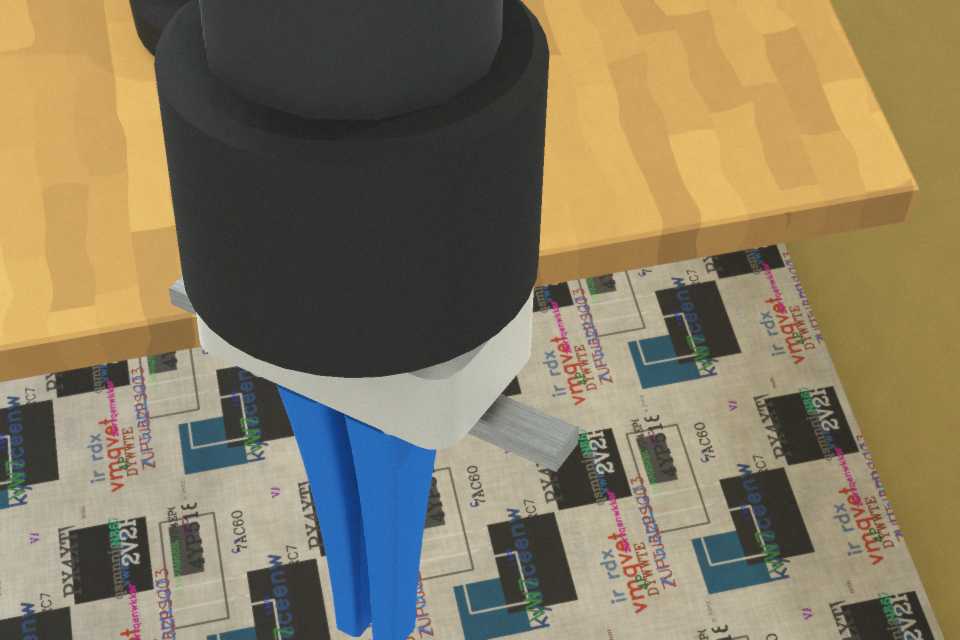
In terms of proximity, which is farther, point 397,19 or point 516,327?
point 516,327

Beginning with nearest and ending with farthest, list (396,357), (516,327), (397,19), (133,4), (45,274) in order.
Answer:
(397,19) < (396,357) < (516,327) < (45,274) < (133,4)

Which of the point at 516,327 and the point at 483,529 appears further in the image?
the point at 483,529

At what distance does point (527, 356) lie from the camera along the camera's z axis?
0.361 meters

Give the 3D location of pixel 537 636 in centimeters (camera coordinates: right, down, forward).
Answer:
(5.8, 32.2, 168.9)

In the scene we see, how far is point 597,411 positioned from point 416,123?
5.122 ft

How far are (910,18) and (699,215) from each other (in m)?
0.742

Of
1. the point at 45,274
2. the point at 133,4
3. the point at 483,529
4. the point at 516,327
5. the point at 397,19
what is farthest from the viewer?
the point at 483,529

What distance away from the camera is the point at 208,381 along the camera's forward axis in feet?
6.115

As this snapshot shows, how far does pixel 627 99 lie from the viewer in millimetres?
888

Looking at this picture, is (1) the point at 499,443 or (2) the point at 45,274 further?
(2) the point at 45,274

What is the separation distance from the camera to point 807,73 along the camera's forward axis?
898 mm

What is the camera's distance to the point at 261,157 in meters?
0.290

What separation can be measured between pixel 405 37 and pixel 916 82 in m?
1.302

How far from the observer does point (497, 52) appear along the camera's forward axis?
1.017 ft

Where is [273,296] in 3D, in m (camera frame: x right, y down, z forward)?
(-0.039, -0.004, 0.311)

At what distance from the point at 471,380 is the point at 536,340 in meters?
1.559

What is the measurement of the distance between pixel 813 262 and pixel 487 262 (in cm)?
161.1

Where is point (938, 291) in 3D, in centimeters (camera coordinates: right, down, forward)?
(42.6, -2.6, 154.4)

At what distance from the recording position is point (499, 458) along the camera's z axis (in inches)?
71.15

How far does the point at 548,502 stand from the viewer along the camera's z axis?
177.6cm

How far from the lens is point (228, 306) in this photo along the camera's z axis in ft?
1.050

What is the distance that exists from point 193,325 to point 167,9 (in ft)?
0.589
